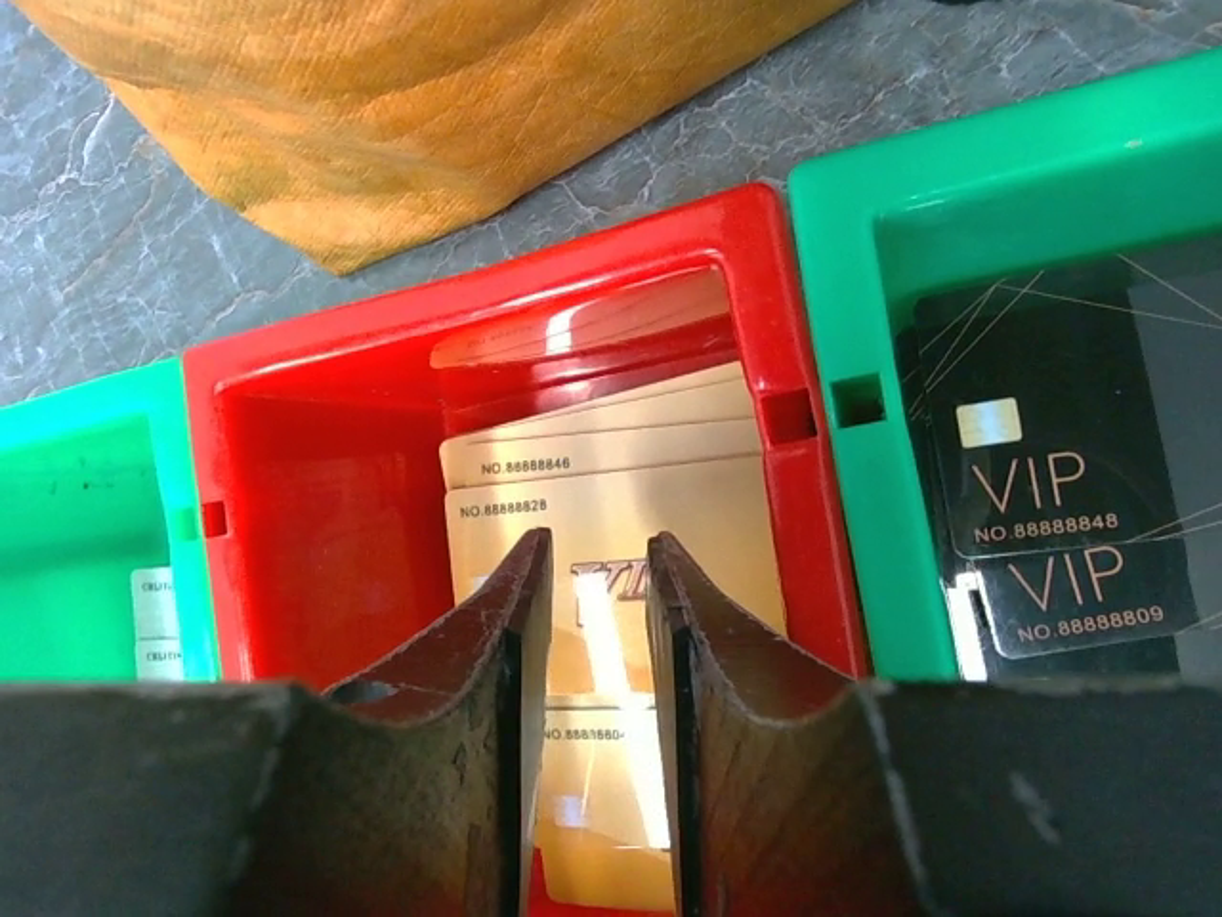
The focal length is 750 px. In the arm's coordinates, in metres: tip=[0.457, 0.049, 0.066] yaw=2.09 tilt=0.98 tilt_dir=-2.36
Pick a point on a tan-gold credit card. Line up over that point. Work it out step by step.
Tan-gold credit card: pixel (472, 463)
Spot straight below the gripper: (646, 539)
Offset right in the image ≈ -0.046 m
Offset up in the image ≈ 0.020 m
Image right, in the arm's axes = (cos(yaw), sin(yaw)) = (cos(2.09), sin(2.09)) = (-0.496, 0.868)
Image up, in the arm's axes = (-sin(yaw), cos(yaw)) = (-0.868, -0.496)
Move = offset right · image right + offset up · image up = -0.046 · (-0.496, 0.868) + 0.020 · (-0.868, -0.496) = (0.005, -0.050) m
Target = tip + move = (0.457, 0.049) + (0.005, -0.050) = (0.462, -0.001) m
Length of the move = √(0.005² + (-0.050)²) = 0.050 m
Lined up to begin with (within 0.02 m)? 0.050 ≥ 0.02, so no
